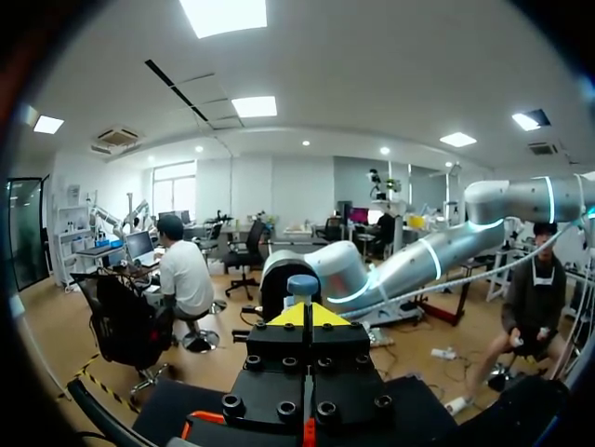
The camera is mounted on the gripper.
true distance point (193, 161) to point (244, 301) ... 425.4 centimetres
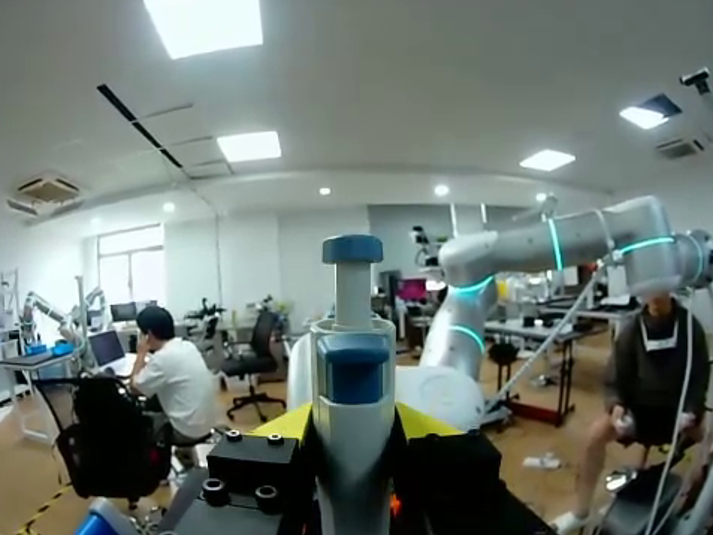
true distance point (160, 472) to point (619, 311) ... 348.7 centimetres
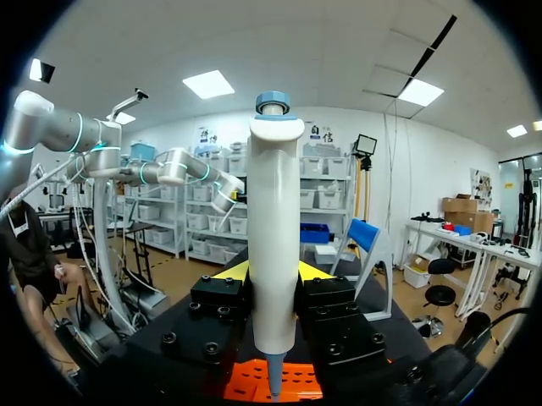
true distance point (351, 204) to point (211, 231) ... 192.9 centimetres
